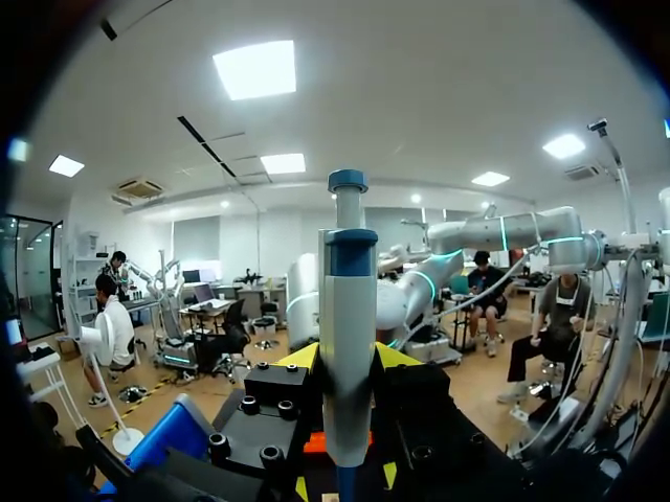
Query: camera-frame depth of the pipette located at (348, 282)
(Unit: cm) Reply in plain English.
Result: In camera coordinates, the pipette located at (348, 282) has a depth of 9.2 centimeters.
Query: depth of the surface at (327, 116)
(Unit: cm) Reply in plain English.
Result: In camera coordinates, the surface at (327, 116) has a depth of 191.0 centimeters.
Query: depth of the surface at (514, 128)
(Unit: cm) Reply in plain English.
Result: In camera coordinates, the surface at (514, 128) has a depth of 166.4 centimeters.
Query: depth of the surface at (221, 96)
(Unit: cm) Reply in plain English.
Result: In camera coordinates, the surface at (221, 96) has a depth of 127.4 centimeters.
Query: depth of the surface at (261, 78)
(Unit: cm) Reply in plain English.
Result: In camera coordinates, the surface at (261, 78) has a depth of 116.0 centimeters.
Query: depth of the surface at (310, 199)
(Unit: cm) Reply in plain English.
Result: In camera coordinates, the surface at (310, 199) has a depth of 452.9 centimeters.
